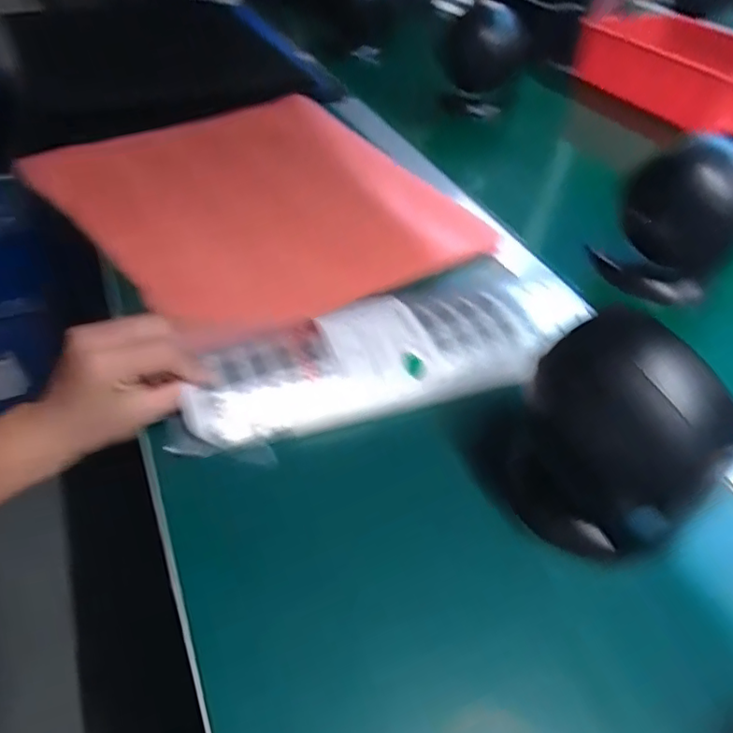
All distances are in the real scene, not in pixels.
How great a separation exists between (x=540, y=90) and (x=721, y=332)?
0.49m

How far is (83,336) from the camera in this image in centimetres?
35.3

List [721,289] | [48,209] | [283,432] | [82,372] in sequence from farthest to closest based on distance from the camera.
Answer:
1. [48,209]
2. [721,289]
3. [283,432]
4. [82,372]

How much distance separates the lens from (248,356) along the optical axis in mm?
414

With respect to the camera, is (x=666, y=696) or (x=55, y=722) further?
(x=55, y=722)

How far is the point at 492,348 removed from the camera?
1.460 ft

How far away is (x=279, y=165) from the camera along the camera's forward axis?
82.8cm

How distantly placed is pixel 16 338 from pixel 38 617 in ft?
2.59

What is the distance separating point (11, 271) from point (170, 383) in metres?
0.93

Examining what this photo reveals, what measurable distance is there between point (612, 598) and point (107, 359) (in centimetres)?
37.8

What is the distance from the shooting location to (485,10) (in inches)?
31.10

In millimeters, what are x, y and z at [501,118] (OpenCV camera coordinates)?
(209, -385, 893)

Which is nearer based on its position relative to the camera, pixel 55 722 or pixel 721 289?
pixel 721 289

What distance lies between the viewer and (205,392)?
385 mm

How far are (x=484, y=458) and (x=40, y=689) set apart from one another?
1.763 feet

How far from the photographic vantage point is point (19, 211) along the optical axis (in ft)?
3.31

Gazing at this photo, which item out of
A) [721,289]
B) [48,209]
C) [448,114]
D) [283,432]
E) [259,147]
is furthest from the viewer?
[48,209]

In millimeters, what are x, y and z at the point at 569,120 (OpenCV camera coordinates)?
(319, -386, 903)

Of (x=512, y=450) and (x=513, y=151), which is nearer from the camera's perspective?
(x=512, y=450)

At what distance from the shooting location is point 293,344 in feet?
1.39

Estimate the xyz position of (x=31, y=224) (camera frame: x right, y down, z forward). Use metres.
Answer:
(-0.605, -0.256, 1.040)

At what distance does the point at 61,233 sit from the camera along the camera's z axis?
1078 mm
